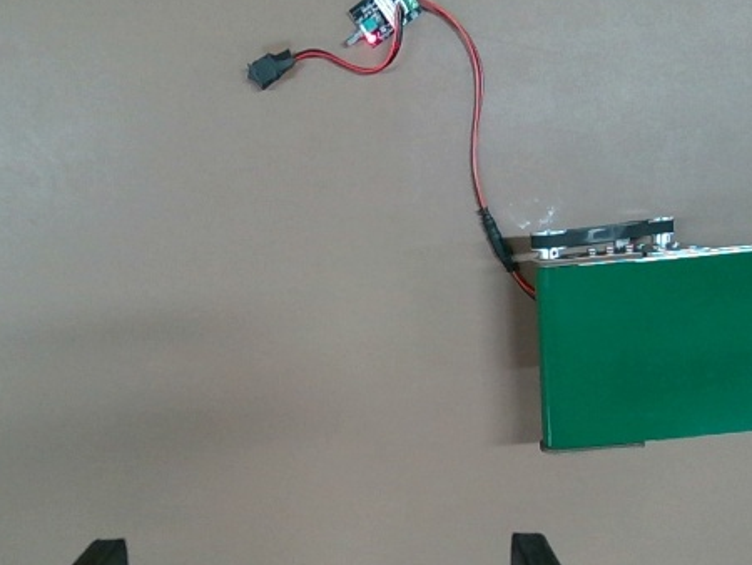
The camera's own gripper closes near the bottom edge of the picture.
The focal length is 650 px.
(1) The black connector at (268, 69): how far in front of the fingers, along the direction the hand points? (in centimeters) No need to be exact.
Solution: about 38 cm
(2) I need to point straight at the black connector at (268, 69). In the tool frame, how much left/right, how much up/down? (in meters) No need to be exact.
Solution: left by 0.07 m; up by 0.22 m
